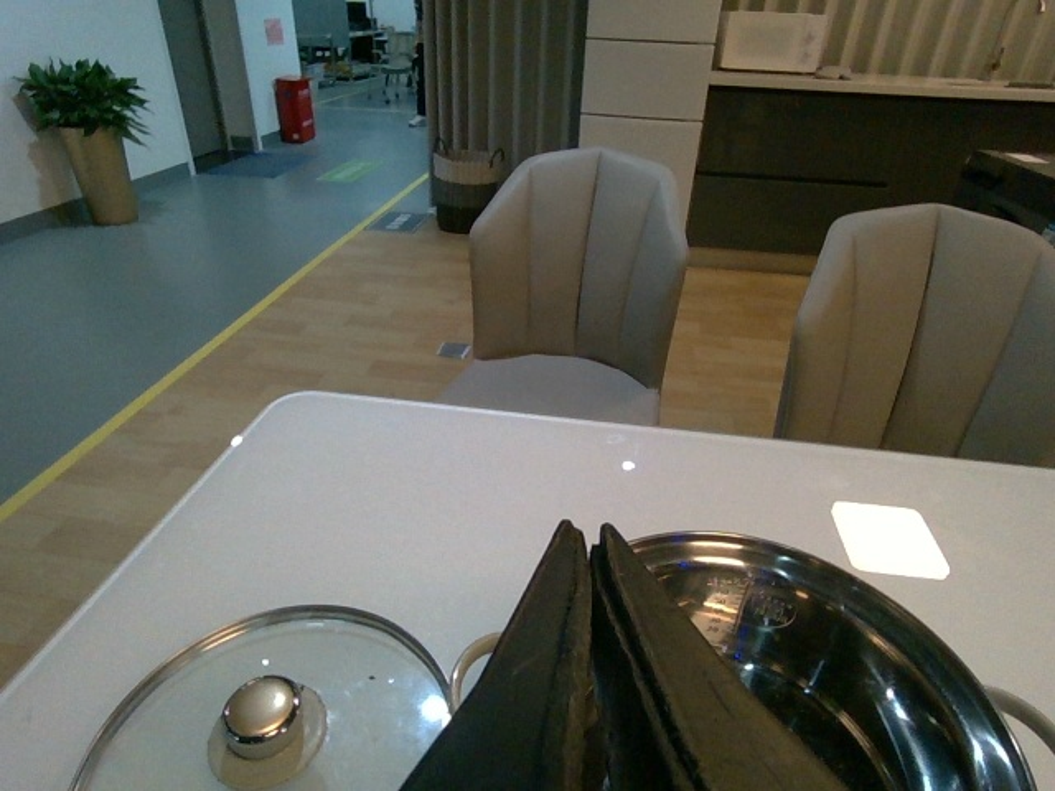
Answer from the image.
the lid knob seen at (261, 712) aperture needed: 4.3 centimetres.
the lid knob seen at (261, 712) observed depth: 38.2 centimetres.
